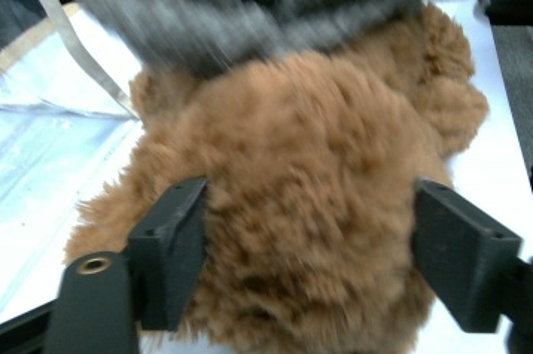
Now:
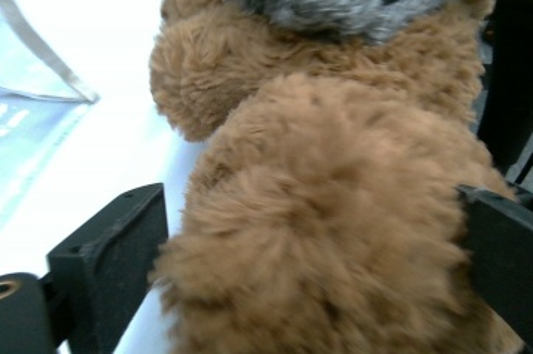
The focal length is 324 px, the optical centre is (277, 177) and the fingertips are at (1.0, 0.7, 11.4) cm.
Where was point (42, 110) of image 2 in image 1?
[93, 127]
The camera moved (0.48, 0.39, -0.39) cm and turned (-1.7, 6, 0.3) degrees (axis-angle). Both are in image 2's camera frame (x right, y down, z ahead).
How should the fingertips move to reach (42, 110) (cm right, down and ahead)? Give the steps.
Same point in image 1: (93, 127)
Lens distortion: small
With the camera's turn undone = (93, 127) rotated by (1.7, -6, -0.3) degrees = (44, 114)
Parallax in y = 114 - 110 = 4 px, too small to triangulate
Estimated depth ≈ 26.9 cm
Right of the camera ≈ -19.7 cm
Down from the camera ≈ -5.6 cm
Offset = (right, down, depth) - fingertips = (-19.7, -5.6, 26.9) - (1.0, 0.7, 11.4) = (-20.7, -6.3, 15.5) cm
If I closed now, would that point be between the fingertips? no
